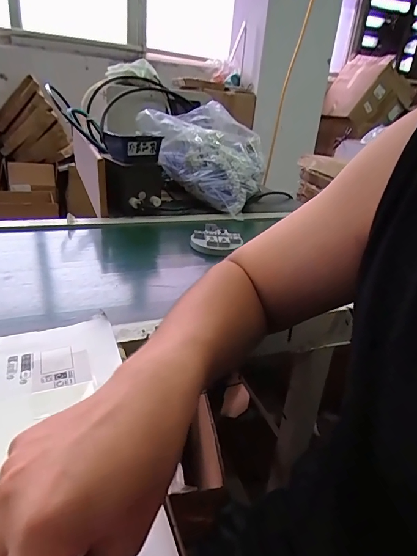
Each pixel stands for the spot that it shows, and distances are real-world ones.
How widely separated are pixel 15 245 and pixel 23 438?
57.8 centimetres

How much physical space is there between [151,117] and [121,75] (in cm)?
32.9

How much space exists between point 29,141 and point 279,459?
7.997 ft

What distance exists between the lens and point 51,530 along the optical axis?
15.6 cm

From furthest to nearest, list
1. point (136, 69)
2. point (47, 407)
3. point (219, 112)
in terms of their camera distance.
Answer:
point (136, 69), point (219, 112), point (47, 407)

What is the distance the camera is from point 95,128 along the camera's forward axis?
1233 mm

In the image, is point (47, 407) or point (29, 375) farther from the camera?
point (29, 375)

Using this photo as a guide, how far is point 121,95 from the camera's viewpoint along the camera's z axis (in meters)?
1.163

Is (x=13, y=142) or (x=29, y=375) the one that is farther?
(x=13, y=142)

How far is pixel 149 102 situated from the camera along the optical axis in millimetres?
1243

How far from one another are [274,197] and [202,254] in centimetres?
53.0

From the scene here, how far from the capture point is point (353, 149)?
1.894 metres

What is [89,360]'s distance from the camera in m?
0.408

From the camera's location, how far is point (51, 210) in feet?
7.459

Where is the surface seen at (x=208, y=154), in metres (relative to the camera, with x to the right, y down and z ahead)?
(0.001, -0.317, 0.991)

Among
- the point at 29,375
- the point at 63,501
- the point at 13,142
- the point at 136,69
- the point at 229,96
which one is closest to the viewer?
the point at 63,501

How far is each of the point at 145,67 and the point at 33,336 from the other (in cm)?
111.1

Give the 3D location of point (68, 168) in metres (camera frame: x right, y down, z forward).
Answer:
(-0.941, -0.732, 2.593)

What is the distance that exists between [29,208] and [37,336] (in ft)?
6.534

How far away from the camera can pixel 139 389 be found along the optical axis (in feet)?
0.696

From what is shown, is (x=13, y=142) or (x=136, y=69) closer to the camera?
(x=136, y=69)

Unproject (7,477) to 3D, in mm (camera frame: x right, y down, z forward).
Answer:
(-90, 90, 174)

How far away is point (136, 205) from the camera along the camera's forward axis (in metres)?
0.898
